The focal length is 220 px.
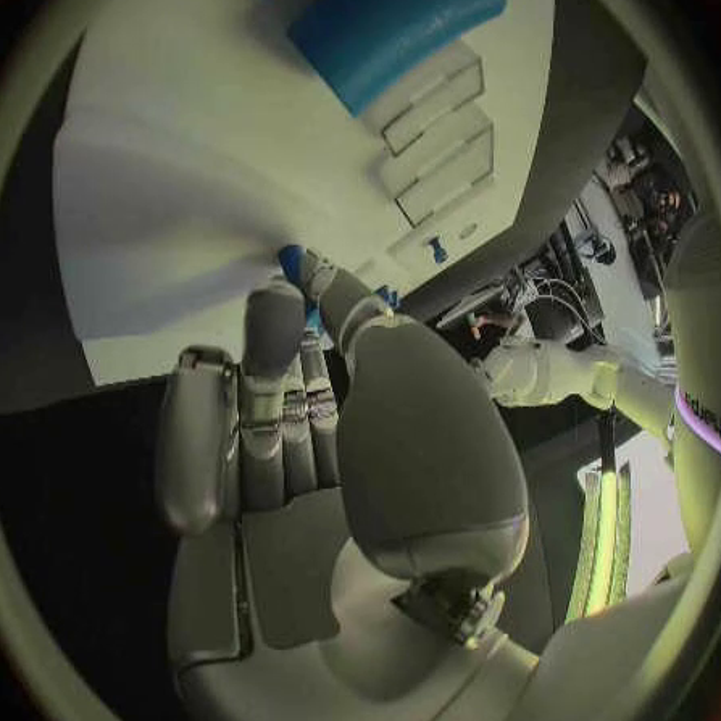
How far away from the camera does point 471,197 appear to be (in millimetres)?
159

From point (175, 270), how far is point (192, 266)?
0.035ft

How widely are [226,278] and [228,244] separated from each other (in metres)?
0.025

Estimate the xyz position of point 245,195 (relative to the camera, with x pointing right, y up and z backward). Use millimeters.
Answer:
(-54, 63, -83)

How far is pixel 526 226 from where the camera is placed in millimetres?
293

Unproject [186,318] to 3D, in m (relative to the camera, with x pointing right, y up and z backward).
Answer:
(-0.129, 0.025, -0.128)

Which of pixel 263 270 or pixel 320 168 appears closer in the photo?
pixel 320 168

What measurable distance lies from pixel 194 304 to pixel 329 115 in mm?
126

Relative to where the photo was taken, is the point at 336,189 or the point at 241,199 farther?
the point at 336,189

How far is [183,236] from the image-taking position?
3.08 inches

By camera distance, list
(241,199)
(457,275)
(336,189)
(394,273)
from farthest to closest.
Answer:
(457,275)
(394,273)
(336,189)
(241,199)

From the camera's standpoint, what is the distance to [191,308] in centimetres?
12.3

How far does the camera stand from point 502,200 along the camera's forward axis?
18.8cm

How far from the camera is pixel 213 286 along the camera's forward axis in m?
0.119

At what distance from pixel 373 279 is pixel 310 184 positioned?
0.460 ft

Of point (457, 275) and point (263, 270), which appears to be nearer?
point (263, 270)

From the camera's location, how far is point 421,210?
5.06 inches

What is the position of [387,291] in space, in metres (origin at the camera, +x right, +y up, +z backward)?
(0.033, 0.067, -0.255)

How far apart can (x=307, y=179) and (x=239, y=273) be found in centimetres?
6.6

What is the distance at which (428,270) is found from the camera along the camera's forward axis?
284mm

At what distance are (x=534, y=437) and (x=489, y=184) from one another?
10.059 feet

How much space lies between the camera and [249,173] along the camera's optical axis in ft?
0.245

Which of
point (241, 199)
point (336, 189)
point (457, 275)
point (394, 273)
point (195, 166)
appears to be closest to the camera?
point (195, 166)
